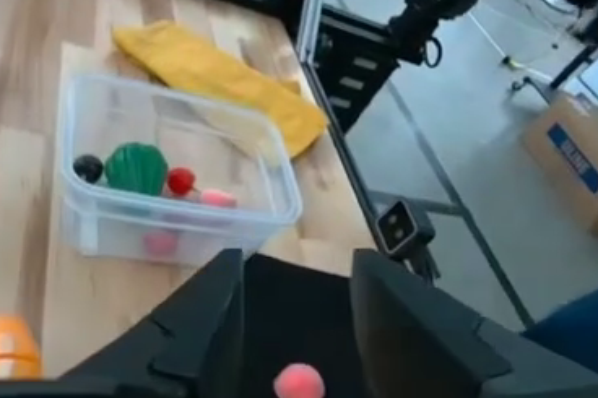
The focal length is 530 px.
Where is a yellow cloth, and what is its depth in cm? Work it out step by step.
Position in the image: (174, 52)
Edges: (135, 27), (319, 134)
Apparent size = √((319 − 135)² + (134 − 27)²) = 213 px
Actual size ≈ 24.0 cm
Depth = focal length × actual size ÷ apparent size = 530 × 24.0 ÷ 213 = 59.7 cm
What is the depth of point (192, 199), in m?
0.451
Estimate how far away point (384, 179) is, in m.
2.150
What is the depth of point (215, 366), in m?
0.068
